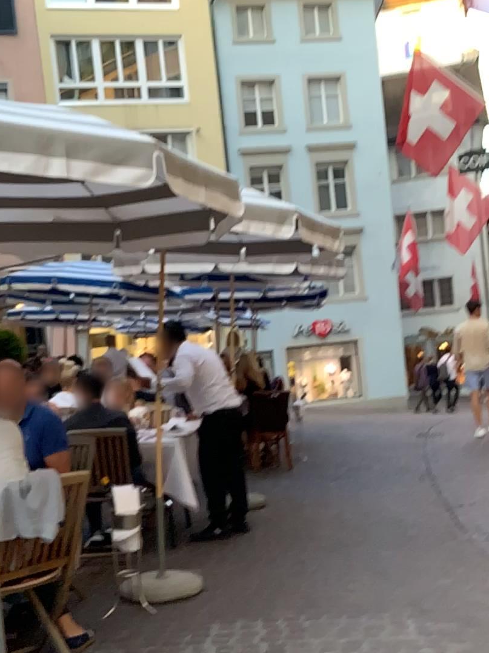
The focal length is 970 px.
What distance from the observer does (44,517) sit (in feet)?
12.9

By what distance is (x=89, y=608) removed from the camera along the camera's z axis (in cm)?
489

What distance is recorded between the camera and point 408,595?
15.6 ft

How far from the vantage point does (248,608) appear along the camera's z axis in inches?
185

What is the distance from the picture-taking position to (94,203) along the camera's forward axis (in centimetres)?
447

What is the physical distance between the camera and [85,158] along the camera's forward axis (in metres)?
2.94

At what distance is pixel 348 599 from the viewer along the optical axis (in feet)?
15.5

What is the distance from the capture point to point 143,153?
9.83 feet
